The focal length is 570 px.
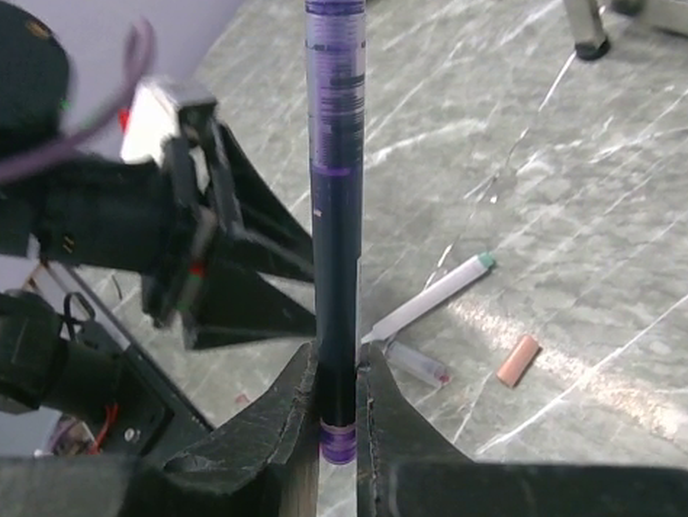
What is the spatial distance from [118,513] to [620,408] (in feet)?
1.03

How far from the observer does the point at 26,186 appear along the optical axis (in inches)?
9.85

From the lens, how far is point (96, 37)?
0.71 meters

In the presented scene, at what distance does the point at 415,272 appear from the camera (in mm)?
410

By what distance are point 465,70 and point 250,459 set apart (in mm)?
456

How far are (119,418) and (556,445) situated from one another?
0.38 meters

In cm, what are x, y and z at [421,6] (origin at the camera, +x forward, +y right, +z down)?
(55.1, 7.4, -23.9)

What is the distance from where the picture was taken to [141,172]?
29.0 cm

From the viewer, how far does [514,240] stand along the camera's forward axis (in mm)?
376

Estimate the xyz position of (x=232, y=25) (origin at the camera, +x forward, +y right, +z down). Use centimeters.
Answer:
(76.3, -14.5, -30.3)

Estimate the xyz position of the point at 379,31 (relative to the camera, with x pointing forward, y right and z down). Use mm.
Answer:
(571, 35, -223)

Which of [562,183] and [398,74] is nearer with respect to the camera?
[562,183]

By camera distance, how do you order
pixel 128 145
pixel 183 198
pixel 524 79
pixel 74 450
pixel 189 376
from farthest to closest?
pixel 74 450, pixel 189 376, pixel 524 79, pixel 128 145, pixel 183 198

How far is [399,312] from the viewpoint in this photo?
0.39 meters

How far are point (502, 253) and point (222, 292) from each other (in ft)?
0.61

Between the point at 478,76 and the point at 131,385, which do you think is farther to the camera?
the point at 131,385

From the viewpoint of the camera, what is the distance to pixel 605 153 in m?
0.37

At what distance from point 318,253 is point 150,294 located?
8.37 inches

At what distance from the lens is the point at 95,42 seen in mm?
712

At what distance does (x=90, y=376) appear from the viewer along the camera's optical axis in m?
0.51

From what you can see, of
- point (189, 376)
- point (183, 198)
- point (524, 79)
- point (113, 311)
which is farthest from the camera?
point (113, 311)

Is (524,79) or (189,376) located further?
(189,376)

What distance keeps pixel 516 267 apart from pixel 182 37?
23.75 inches
